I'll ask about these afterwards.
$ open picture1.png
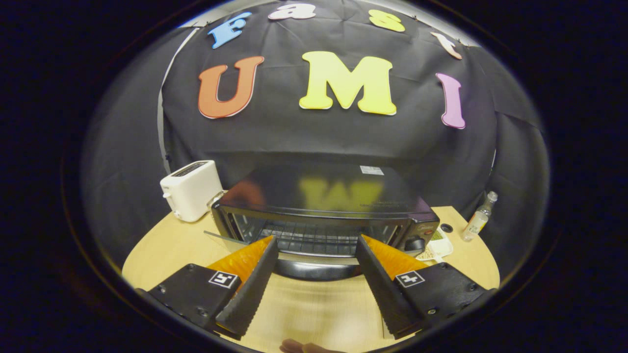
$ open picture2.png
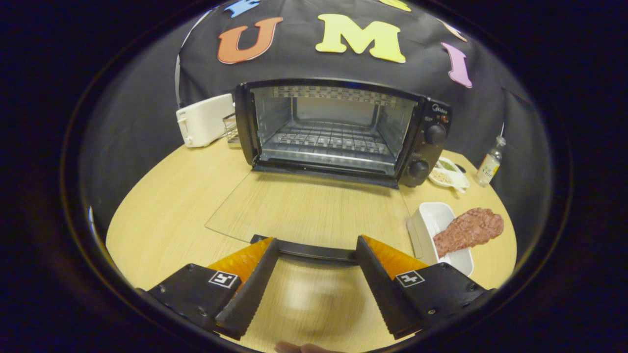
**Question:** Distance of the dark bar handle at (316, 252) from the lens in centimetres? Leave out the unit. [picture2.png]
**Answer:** 13.6

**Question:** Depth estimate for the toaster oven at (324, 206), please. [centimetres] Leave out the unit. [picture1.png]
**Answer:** 20.5

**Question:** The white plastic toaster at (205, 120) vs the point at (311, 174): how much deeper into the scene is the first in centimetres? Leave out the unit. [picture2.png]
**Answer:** 8.6

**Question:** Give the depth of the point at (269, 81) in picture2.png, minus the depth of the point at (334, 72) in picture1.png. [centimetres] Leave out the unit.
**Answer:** -24.9

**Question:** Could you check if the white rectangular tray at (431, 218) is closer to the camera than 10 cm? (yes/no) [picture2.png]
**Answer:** No.

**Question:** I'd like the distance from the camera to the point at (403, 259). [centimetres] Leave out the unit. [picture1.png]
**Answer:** 9.1

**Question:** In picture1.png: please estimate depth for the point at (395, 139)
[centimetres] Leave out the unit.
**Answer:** 51.8

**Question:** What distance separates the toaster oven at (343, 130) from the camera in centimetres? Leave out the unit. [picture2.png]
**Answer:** 41.9

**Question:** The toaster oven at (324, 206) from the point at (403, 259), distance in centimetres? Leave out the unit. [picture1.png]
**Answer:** 13.1

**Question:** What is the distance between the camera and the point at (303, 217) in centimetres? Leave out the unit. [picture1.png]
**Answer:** 18.5

